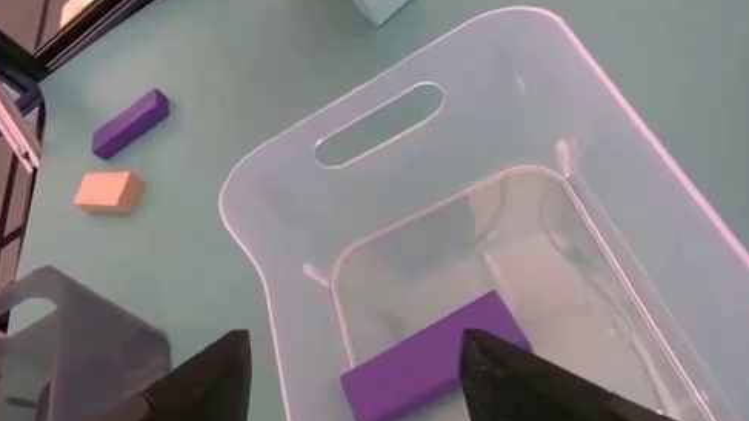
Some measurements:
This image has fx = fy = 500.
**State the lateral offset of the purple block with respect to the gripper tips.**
4.2 centimeters right.

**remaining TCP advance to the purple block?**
7.4 centimeters.

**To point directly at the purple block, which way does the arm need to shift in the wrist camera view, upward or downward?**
Down.

